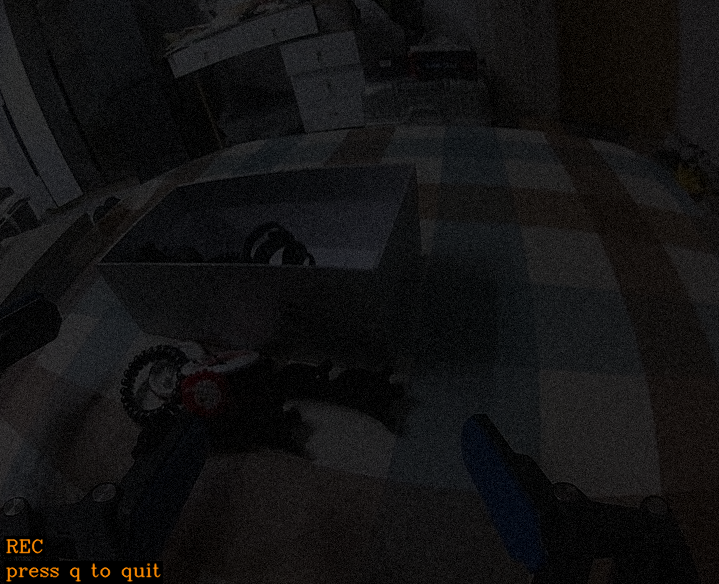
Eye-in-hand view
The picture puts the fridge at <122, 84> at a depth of 1.413 m.
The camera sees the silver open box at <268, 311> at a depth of 0.162 m.
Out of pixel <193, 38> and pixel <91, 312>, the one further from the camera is pixel <193, 38>.
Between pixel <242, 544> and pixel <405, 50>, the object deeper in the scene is pixel <405, 50>.
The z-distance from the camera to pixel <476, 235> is 0.241 m.
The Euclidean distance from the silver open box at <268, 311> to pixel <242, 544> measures 0.106 m.
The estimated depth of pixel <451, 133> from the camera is 0.399 m.
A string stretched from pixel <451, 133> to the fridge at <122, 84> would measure 1.984 m.
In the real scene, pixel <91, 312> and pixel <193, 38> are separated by 1.711 m, point to point.
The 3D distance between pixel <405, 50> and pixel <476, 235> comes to 1.719 m.
